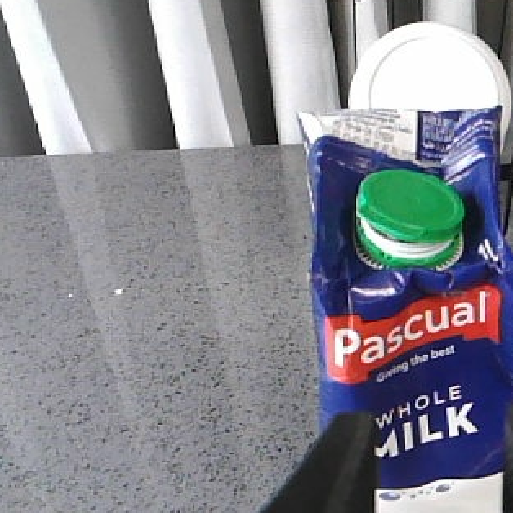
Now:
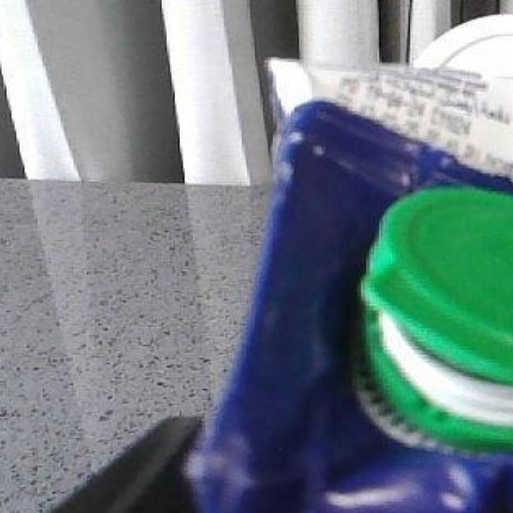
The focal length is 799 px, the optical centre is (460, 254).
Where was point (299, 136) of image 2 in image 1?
[320, 153]
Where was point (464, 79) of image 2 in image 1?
[389, 113]
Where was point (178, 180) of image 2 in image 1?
[173, 146]
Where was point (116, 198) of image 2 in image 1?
[127, 165]
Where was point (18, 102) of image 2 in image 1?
[36, 92]
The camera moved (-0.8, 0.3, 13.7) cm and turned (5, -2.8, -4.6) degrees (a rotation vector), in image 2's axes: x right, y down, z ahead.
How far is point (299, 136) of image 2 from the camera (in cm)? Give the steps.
Same point in image 1: (320, 153)
Lens distortion: small
Corrected for the turn = (320, 153) rotated by (-5, 2.8, 4.6) degrees = (366, 214)
Shift in y = 214 - 136 = 78 px
Pixels from centre = 214 - 254 = -40 px
Depth = (focal length × move down - pixels from centre × move ahead) / shift = (799 × 0.3 - (-40) × 13.7) / 78 = (239.7 - (-548)) / 78 = 787.7 / 78 = 10.1 cm
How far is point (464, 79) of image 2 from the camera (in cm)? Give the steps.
Same point in image 1: (389, 113)
Lens distortion: small
Corrected for the turn = (389, 113) rotated by (-5, 2.8, 4.6) degrees = (437, 181)
Shift in y = 181 - 79 = 102 px
Pixels from centre = 181 - 254 = -73 px
Depth = (focal length × move down - pixels from centre × move ahead) / shift = (799 × 0.3 - (-73) × 13.7) / 102 = (239.7 - (-1000.1)) / 102 = 1239.8 / 102 = 12.2 cm
